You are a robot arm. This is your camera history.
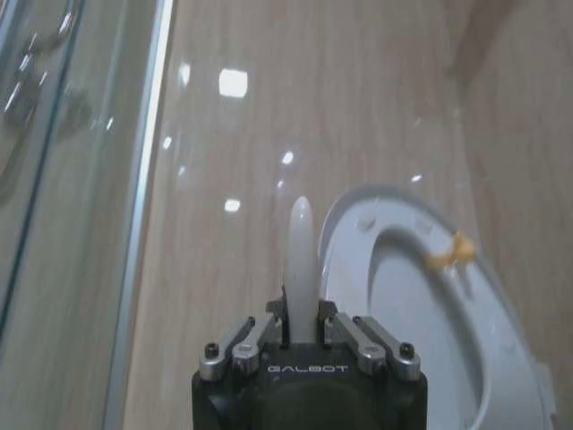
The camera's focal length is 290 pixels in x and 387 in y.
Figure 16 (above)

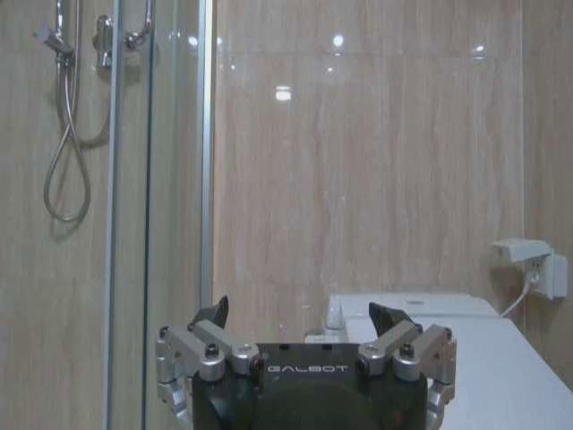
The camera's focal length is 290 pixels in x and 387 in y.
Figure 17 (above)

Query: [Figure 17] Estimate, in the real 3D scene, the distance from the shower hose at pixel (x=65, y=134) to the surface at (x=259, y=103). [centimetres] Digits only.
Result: 64.0
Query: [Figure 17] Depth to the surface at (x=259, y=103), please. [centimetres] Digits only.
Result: 94.2
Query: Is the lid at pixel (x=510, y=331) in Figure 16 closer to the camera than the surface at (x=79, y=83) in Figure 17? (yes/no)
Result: yes
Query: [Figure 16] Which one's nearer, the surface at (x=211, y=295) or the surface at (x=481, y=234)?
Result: surface at (x=211, y=295)
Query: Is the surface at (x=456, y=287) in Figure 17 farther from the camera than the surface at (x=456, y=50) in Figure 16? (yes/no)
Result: no
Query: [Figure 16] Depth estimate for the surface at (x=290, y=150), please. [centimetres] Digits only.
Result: 90.5
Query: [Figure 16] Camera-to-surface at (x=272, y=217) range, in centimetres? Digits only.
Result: 82.7
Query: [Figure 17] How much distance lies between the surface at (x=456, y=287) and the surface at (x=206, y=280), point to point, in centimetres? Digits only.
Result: 75.4
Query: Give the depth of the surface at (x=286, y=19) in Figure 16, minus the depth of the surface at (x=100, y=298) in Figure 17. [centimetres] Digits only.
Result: 17.2
